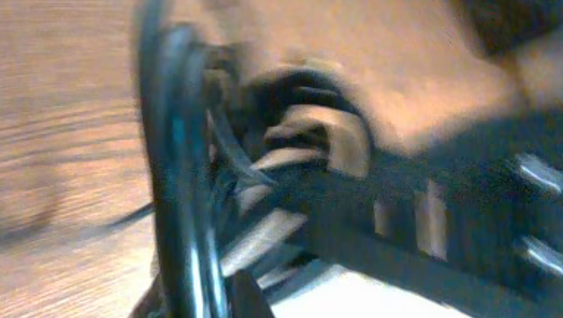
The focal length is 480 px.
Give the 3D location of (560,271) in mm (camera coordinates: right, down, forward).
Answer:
(70, 28, 132)

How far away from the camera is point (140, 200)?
30.1 centimetres

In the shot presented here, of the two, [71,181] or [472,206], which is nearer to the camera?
[472,206]

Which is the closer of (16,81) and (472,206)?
(472,206)

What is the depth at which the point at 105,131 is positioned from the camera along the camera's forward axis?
292 mm

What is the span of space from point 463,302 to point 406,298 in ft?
1.20

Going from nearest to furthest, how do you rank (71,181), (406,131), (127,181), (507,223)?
(507,223) → (71,181) → (127,181) → (406,131)

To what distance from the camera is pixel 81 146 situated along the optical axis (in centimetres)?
27.9

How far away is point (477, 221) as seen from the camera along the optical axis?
13.8 cm

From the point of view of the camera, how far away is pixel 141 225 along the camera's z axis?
298mm

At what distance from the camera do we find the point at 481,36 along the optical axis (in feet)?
0.61

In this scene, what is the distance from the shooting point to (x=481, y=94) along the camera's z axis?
73.2cm

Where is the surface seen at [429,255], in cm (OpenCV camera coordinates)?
(4.0, 2.6, 13.9)

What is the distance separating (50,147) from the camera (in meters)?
0.27

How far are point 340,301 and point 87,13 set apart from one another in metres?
0.30

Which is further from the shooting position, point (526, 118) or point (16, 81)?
point (16, 81)

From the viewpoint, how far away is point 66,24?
28.7 centimetres

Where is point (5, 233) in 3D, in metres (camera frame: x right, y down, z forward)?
(-0.147, 0.040, 0.239)

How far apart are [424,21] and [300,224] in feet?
1.90

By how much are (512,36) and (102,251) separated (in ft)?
0.77

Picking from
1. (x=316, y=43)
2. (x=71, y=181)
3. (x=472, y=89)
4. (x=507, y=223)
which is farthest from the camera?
(x=472, y=89)

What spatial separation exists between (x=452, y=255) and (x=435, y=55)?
22.17 inches

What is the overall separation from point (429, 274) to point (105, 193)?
8.20 inches
